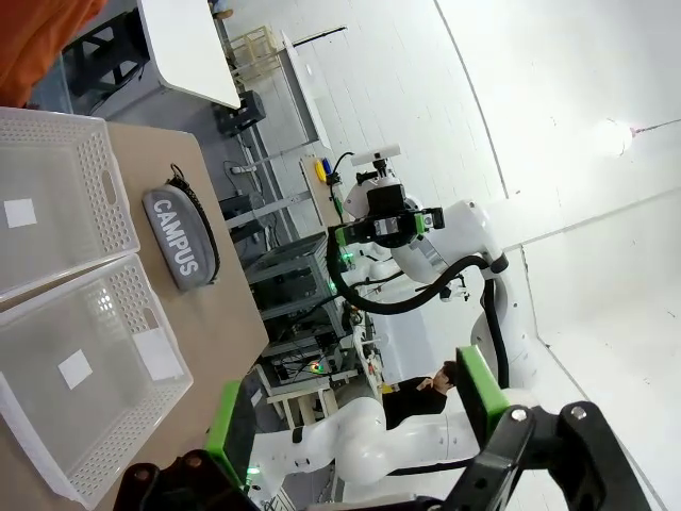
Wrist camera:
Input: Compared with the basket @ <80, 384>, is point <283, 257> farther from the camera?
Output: Yes.
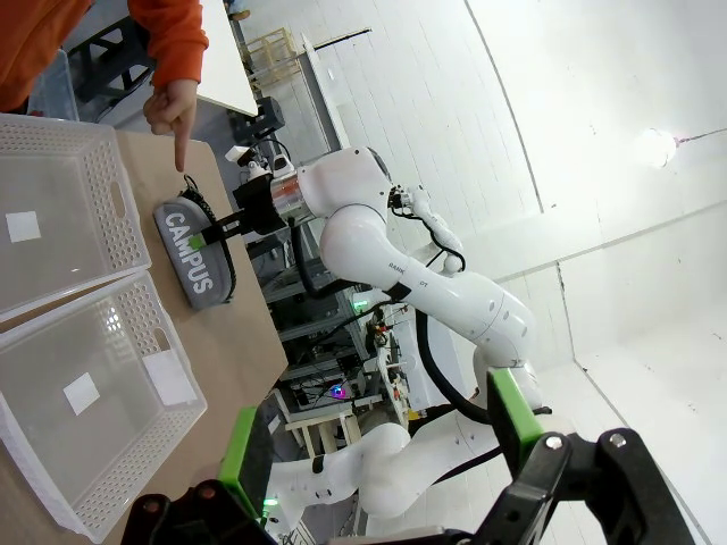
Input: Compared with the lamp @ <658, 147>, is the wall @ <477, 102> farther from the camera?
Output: Yes.
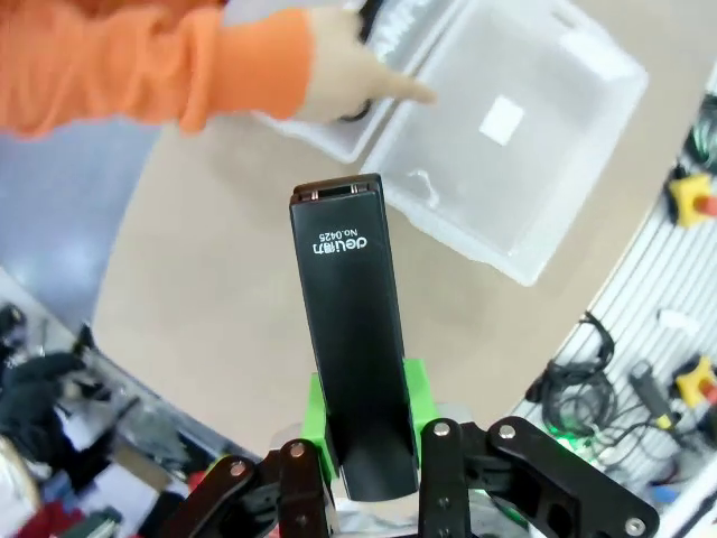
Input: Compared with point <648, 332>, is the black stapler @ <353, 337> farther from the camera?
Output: No.
